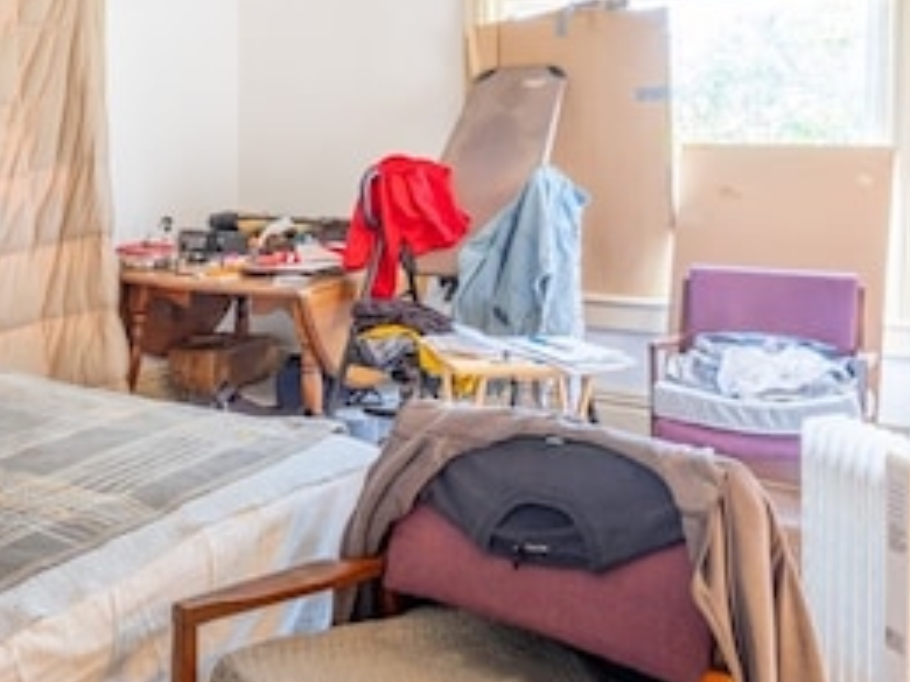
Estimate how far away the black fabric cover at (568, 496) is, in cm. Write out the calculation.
Endpoints: (421, 494), (685, 532)
Physical size ~ 34.7 cm
Apparent size = sqrt((685 - 421)**2 + (532 - 494)**2) = 267 px
Focal length ~ 970 px
Distance from the camera = focal length * physical size / apparent size = 970 * 34.7 / 267 = 126.1 cm
